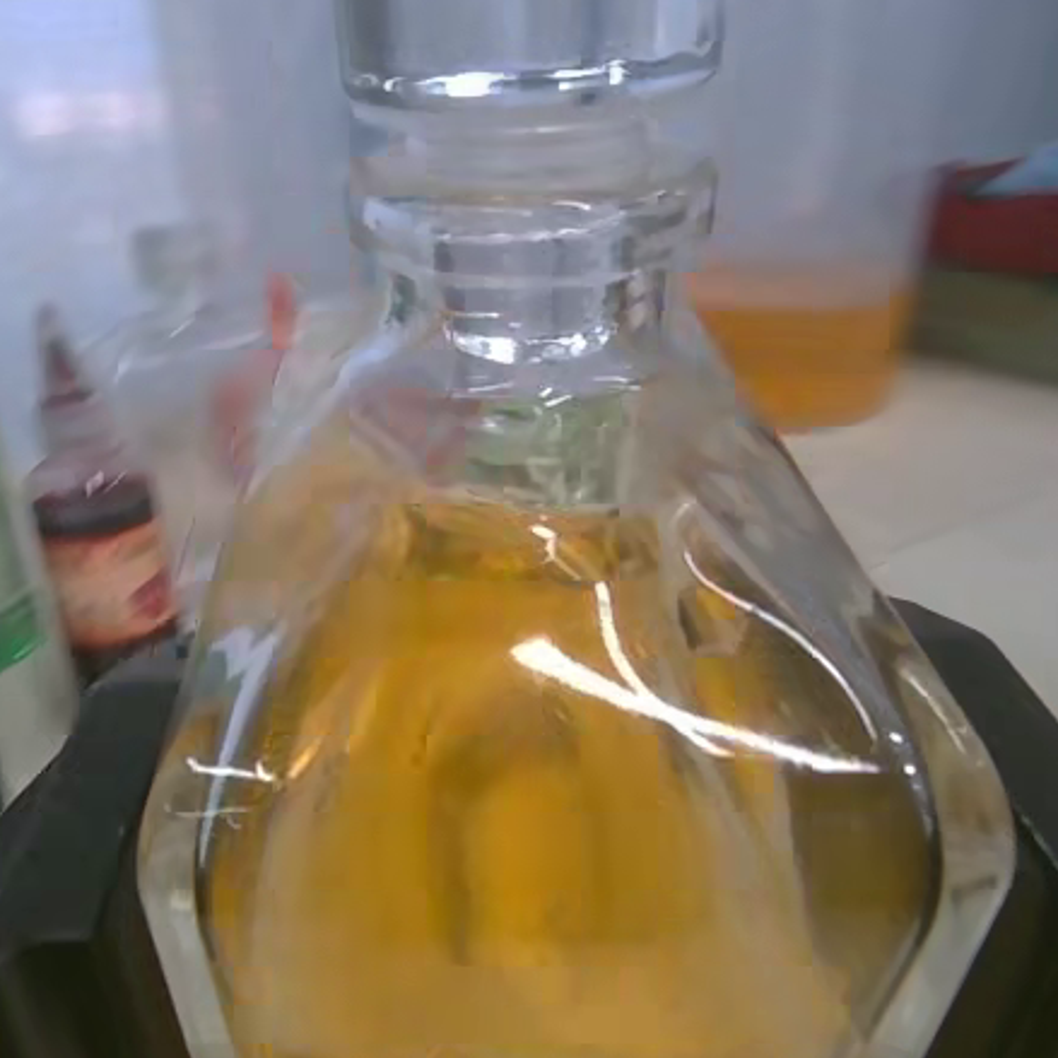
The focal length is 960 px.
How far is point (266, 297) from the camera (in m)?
0.303
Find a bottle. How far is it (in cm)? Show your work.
Location: (92, 495)
Edge pixels: (31, 503), (146, 475)
Apparent span = sqrt((146 - 31)**2 + (503 - 475)**2) = 118 px
Physical span ~ 3.5 cm
Depth = focal length * physical span / apparent span = 960 * 3.5 / 118 = 28.5 cm
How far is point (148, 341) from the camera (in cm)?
31.9
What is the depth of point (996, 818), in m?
0.062
